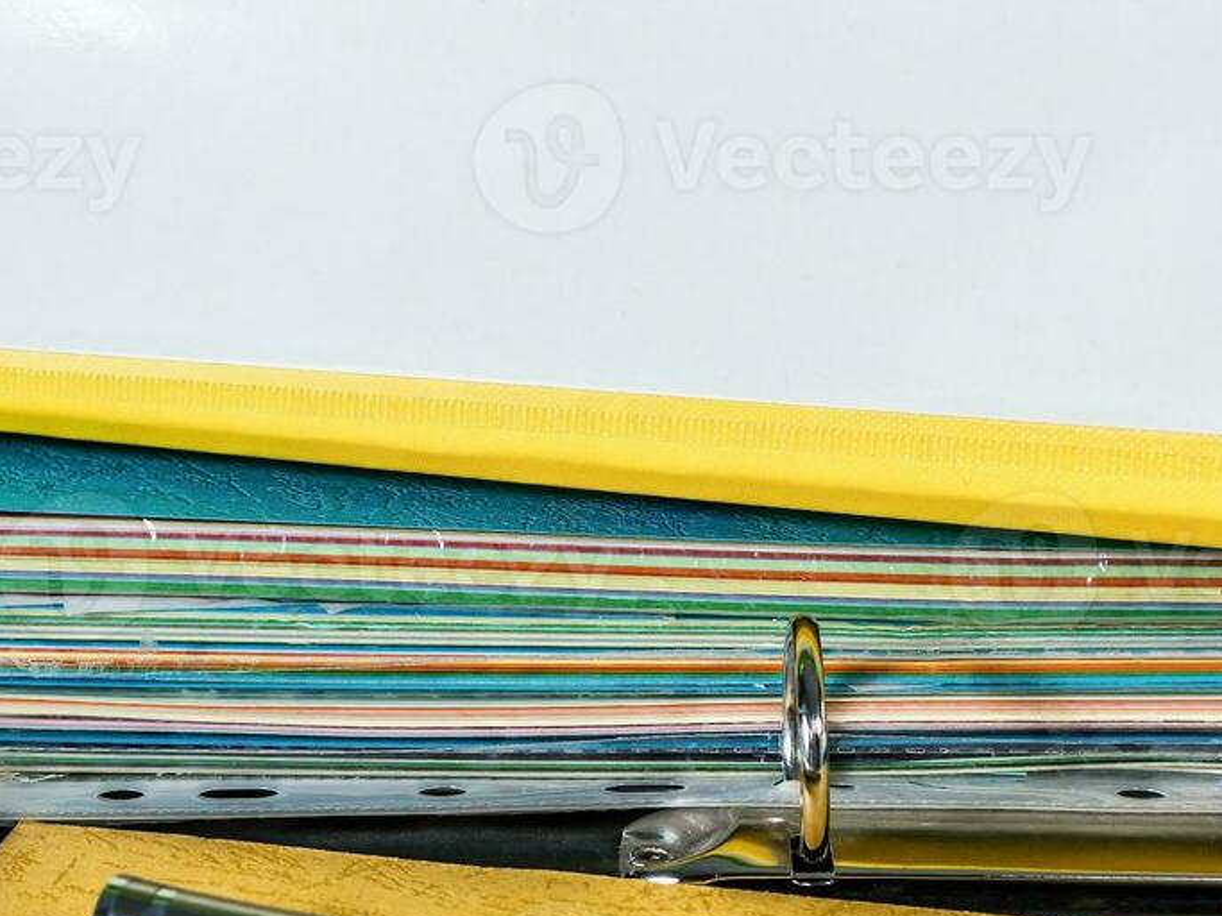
### the depth at the white label on yellow binder at (598, 170)?
approx. 40.6 cm

### real length of the metal binder ring at (807, 739)?
approx. 2.9 cm

### I need the actual distance from the metal binder ring at (807, 739) to the white label on yellow binder at (598, 170), not the on-screen one.
approx. 7.0 cm

